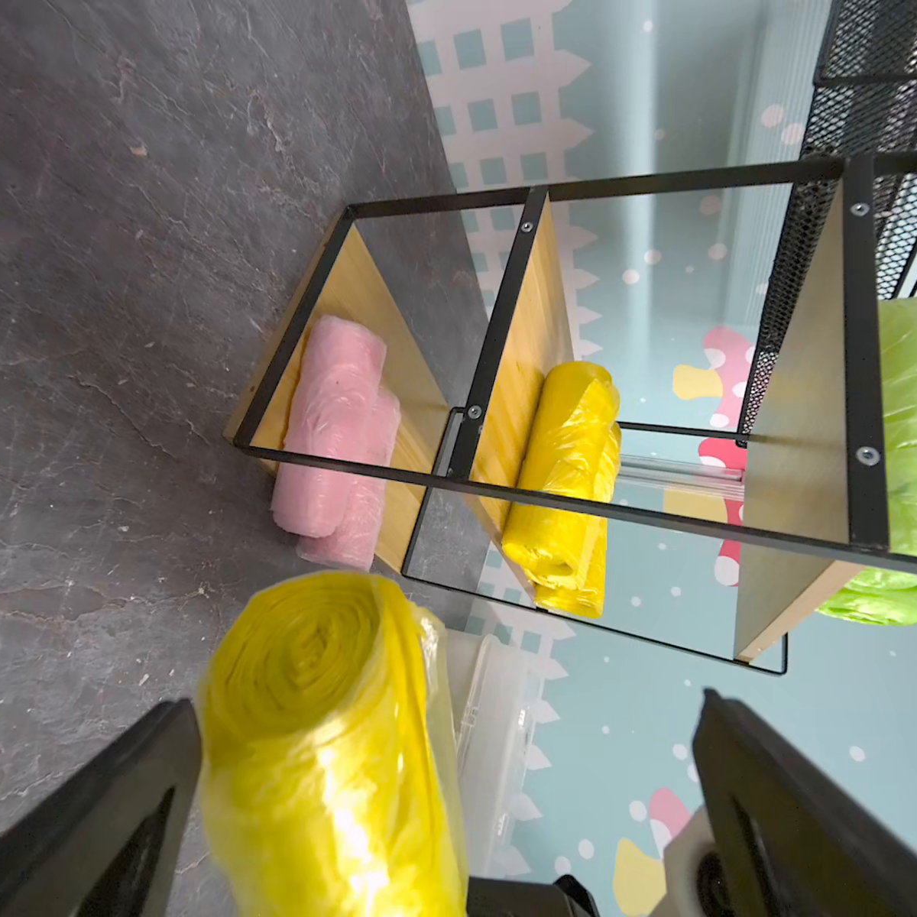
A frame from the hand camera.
From the camera's spot, on which side of the yellow roll at (572, 456) should I tell someone to look for the pale pink roll at (333, 399), right or left?
A: left
B: right
A
In the camera's view, shifting the gripper which way, right or left, would widen the sideways gap to the yellow roll at (572, 456)?
A: right
B: left
B
